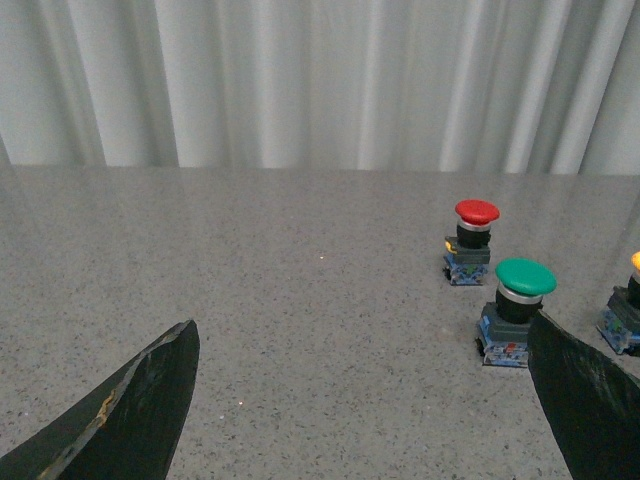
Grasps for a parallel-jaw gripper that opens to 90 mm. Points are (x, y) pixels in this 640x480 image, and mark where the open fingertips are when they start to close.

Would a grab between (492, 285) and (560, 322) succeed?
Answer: Yes

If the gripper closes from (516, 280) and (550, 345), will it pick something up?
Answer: Yes

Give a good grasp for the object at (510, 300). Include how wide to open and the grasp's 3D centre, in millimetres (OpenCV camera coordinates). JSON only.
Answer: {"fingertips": [[475, 305], [555, 309]], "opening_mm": 56, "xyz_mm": [138, 43, 280]}

